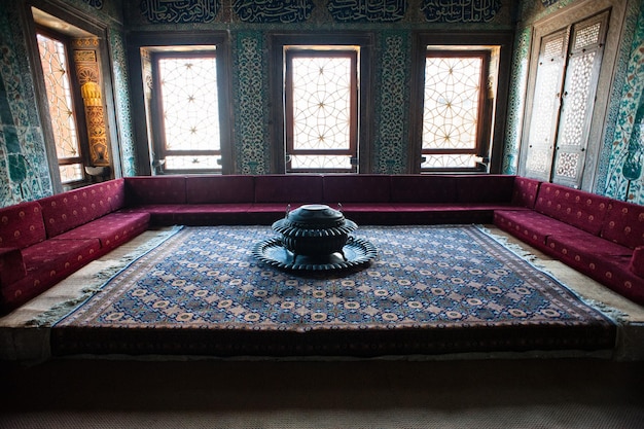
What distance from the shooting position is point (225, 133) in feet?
18.3

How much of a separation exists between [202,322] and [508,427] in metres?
1.58

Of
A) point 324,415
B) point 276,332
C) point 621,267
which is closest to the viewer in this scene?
point 324,415

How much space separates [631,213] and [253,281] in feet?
9.60

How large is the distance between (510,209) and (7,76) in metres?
5.08

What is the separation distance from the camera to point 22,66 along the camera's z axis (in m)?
3.45

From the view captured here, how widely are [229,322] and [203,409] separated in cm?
49

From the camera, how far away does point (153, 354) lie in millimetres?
2111

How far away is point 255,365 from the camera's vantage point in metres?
2.08

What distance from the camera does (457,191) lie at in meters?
4.86

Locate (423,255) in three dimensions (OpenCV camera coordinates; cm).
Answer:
(87, 35, 333)

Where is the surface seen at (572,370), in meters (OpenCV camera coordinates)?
(1.32, 0.82, 2.04)

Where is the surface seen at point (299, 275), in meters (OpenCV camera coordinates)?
(-0.16, 0.45, 2.89)

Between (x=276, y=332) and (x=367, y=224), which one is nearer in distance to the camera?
(x=276, y=332)

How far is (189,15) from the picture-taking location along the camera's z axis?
5270 millimetres

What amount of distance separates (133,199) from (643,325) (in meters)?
4.92

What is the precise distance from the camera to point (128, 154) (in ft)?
17.5

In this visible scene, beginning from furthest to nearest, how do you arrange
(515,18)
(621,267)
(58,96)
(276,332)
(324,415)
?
(515,18)
(58,96)
(621,267)
(276,332)
(324,415)

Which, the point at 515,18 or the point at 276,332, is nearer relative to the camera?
the point at 276,332

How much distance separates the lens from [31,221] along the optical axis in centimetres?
306

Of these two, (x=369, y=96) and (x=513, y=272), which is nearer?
(x=513, y=272)

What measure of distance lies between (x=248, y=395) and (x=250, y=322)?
0.41 meters

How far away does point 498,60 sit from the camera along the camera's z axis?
17.6ft
